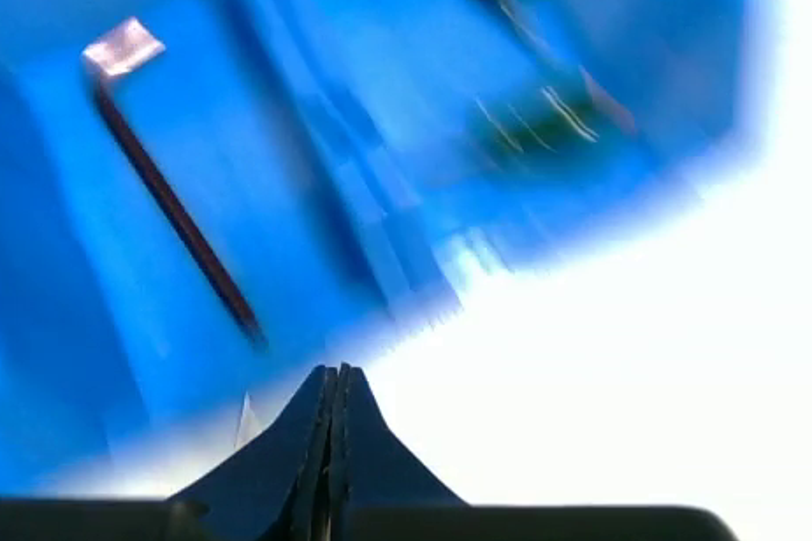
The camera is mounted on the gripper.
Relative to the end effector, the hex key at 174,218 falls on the left.
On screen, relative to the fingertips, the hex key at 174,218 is higher.
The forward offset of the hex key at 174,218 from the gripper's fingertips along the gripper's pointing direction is 7 in.
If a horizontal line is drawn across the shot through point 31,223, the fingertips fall below it.
